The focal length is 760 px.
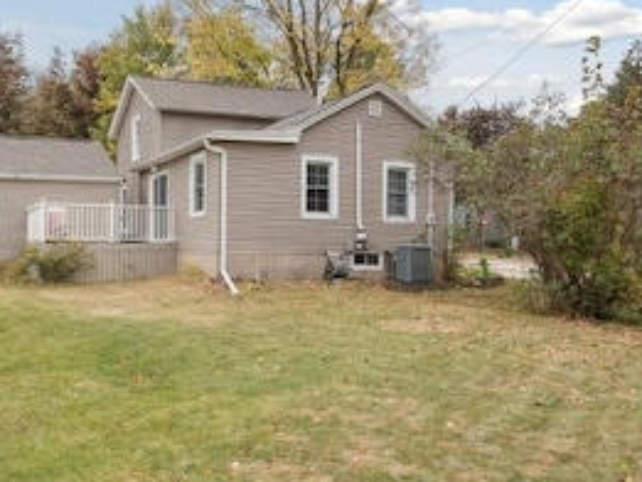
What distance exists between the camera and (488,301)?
575 inches

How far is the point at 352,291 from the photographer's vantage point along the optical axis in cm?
1519

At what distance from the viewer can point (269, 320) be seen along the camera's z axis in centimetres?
1069

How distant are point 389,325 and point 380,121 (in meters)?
7.80

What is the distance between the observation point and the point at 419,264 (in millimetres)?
16517

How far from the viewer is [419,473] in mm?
4716

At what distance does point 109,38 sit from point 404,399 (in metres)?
32.5

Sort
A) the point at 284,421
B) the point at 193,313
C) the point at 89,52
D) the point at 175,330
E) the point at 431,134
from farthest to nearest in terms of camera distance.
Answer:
the point at 89,52
the point at 431,134
the point at 193,313
the point at 175,330
the point at 284,421

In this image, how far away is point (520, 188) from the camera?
12523mm

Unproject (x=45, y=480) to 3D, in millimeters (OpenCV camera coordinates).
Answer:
(-1548, 1348, 4056)

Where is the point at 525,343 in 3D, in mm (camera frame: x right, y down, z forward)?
(2418, 1260, 9880)

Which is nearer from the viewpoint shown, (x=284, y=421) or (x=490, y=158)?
(x=284, y=421)

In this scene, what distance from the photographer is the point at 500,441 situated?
556cm

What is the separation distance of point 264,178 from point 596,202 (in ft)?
22.3

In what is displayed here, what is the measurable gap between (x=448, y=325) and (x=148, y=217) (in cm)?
948

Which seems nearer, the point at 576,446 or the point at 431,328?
the point at 576,446

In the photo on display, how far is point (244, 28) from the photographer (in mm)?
28325

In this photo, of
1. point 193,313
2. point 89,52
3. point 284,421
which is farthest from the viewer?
point 89,52

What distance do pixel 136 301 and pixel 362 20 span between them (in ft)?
59.5

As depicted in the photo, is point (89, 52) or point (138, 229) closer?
point (138, 229)

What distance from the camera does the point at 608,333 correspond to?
1143 centimetres

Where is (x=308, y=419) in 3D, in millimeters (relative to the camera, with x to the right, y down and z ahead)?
(-115, 1313, 5644)

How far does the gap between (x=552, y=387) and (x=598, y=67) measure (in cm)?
829
